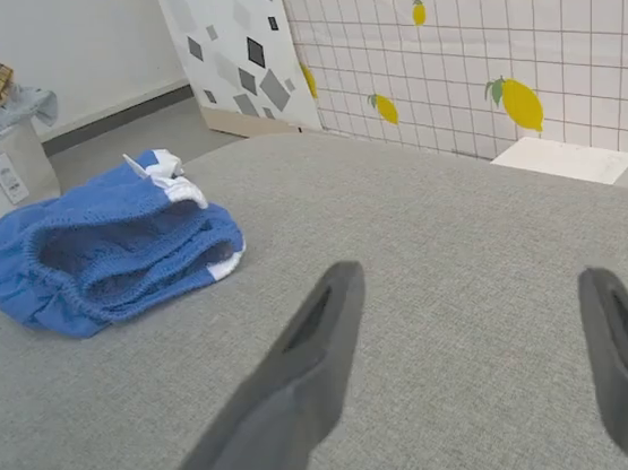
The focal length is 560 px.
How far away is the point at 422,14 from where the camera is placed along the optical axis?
3.295ft

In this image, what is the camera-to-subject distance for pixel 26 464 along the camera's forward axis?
0.978 feet

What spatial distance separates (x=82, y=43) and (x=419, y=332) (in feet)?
6.487

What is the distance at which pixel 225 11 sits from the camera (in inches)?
56.99

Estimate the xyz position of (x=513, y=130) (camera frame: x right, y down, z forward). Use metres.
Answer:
(0.363, -0.194, 0.981)

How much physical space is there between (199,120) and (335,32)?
88.8cm

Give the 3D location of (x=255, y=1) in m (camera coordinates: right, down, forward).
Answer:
(-0.128, -0.535, 1.338)

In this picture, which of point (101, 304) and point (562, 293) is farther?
point (101, 304)

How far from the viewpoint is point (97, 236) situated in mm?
376

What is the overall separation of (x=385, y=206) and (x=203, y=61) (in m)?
1.359

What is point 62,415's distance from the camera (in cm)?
31.9

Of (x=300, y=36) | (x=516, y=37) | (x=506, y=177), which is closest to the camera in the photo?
(x=506, y=177)

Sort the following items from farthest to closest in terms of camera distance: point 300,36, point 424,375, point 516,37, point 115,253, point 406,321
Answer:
point 300,36, point 516,37, point 115,253, point 406,321, point 424,375

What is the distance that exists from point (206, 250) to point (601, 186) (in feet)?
0.901

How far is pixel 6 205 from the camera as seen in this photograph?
147.2 centimetres

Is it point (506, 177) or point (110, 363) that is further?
point (506, 177)

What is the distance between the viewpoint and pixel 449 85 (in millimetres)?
1039

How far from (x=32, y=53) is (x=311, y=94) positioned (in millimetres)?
1012

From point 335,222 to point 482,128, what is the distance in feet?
2.369

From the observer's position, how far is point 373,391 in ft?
0.853

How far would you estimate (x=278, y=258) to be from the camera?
386 millimetres

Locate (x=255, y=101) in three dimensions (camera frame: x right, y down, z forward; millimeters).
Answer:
(-148, -359, 1573)
